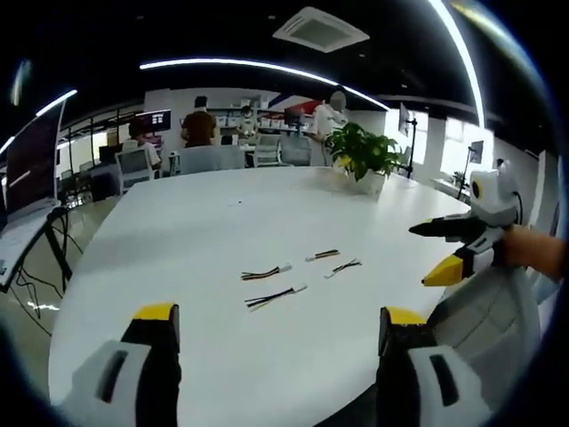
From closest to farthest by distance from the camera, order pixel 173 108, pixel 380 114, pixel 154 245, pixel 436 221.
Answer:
1. pixel 436 221
2. pixel 154 245
3. pixel 173 108
4. pixel 380 114

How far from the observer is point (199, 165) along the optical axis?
3.804 feet

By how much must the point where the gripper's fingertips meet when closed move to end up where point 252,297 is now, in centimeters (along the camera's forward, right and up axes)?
(14.3, -4.3, -6.6)

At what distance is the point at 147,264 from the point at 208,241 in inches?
5.92

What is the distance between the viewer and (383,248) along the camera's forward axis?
1.340ft

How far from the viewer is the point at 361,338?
7.93 inches

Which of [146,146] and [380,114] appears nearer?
[146,146]

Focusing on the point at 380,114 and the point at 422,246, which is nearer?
the point at 422,246

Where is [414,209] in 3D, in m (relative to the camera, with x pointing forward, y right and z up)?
(0.711, 0.615, 0.055)

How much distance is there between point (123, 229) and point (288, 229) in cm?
48.2

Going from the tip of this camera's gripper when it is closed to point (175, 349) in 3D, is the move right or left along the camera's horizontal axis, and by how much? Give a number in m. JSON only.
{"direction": "left", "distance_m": 0.049}

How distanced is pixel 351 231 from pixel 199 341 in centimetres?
43.3

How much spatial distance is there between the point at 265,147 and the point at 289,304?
9.656 ft

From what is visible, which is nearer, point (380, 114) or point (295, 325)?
point (295, 325)

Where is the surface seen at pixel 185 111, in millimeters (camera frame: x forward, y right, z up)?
(4208, -2781, 3154)

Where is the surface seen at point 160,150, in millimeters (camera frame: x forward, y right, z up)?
(2470, -2006, 1163)

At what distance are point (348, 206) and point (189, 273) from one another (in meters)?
0.556

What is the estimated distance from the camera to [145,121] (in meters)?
2.155

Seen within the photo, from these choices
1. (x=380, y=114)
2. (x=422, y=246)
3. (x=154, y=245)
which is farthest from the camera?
(x=380, y=114)

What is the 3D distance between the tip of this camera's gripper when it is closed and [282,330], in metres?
0.132

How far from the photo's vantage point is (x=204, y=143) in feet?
7.205

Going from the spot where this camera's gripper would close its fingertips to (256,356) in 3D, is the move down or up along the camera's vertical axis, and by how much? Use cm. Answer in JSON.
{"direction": "down", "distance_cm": 10.9}

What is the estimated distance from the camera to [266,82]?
4729 mm

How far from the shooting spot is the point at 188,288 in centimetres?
26.5

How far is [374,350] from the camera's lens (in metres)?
0.181

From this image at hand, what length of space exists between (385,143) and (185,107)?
18.416 feet

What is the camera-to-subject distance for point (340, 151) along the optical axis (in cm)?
80.1
